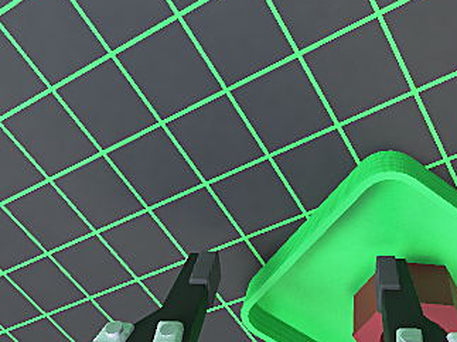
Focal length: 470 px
**From this vantage point, how far off is the tray seen at <422, 233>?
Options: 0.42 meters | 0.26 meters | 0.16 meters | 0.66 meters**
0.16 meters

**point <416, 48> vs point <327, 279>, which is further away
Options: point <327, 279> | point <416, 48>**
point <327, 279>

**From where the camera stands, is point <248, 301> or point <241, 103> closer?
Options: point <241, 103> | point <248, 301>**
point <241, 103>

**how far away is point <419, 134> from the camera in this shot
Options: 0.15 meters | 0.26 meters**
0.15 meters

**Looking at this photo, is point <105, 246> or point <385, 51> farther from where the picture was taken?
Options: point <385, 51> | point <105, 246>**
point <105, 246>

